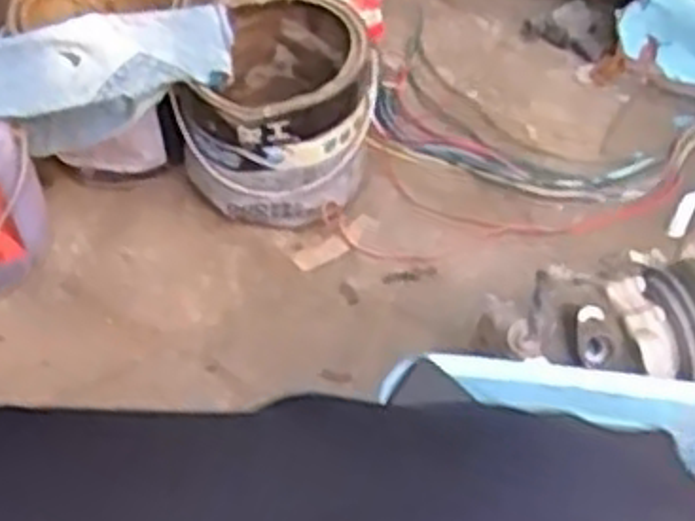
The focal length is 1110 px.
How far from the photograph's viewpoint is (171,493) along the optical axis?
0.344 m

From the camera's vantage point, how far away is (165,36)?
0.896 meters

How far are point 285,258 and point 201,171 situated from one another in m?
0.106

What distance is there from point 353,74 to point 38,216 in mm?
311

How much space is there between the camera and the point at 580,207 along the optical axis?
3.187 feet

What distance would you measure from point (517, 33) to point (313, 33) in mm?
242

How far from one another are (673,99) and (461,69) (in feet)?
0.657

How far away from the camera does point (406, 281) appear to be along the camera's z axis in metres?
0.934

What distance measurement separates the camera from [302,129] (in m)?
0.891

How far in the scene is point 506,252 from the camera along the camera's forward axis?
0.931m

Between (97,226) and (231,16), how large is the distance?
8.98 inches

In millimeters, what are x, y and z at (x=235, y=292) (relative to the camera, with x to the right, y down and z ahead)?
(-95, 27, 936)

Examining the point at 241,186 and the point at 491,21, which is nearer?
the point at 241,186

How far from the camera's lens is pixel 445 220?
3.206ft

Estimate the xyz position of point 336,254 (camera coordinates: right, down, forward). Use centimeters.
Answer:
(-1.0, -0.5, 96.5)

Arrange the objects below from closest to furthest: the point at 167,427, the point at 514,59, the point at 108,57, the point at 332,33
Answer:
the point at 167,427, the point at 108,57, the point at 332,33, the point at 514,59

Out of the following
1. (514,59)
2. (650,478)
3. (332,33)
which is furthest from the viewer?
(514,59)

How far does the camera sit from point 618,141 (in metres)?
1.027

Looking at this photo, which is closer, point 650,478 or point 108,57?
point 650,478

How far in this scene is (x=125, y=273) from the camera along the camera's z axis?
0.975m

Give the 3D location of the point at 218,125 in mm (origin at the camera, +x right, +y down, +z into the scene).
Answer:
(-104, -109, 888)

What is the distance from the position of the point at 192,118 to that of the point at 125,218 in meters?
0.146

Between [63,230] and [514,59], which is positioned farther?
[514,59]
